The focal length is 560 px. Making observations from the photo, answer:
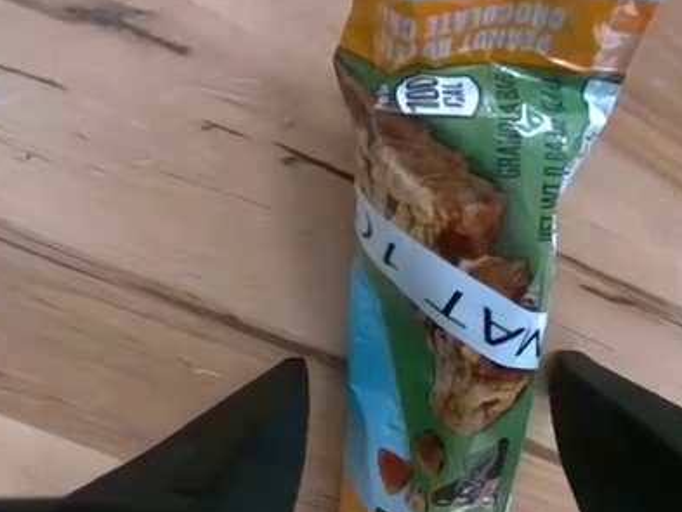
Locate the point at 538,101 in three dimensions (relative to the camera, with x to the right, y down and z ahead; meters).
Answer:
(0.024, -0.019, 0.069)

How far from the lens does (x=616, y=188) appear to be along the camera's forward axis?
0.088 metres

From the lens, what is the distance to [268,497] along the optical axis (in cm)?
7.7

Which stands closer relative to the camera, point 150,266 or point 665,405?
point 665,405

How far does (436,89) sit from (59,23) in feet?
0.179

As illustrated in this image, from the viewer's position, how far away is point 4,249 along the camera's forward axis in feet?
0.312

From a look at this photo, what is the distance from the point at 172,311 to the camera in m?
0.098

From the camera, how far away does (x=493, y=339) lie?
7.5 cm

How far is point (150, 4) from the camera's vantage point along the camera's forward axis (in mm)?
82

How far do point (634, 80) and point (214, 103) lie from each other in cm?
6.3

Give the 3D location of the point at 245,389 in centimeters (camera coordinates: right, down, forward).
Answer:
(-1.5, 2.1, 8.8)

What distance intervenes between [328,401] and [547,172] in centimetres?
5.9

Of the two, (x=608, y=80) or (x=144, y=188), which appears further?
(x=144, y=188)

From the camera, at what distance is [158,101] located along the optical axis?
8.6 cm

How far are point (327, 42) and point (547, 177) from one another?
3.7cm

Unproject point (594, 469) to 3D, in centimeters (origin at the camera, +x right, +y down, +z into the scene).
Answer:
(3.9, 3.3, 8.3)

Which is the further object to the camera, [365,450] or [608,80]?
[365,450]

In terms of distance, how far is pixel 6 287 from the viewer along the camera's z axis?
9.7cm

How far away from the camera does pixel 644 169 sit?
87mm

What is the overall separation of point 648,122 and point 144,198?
79mm

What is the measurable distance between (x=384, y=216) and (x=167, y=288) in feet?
0.140
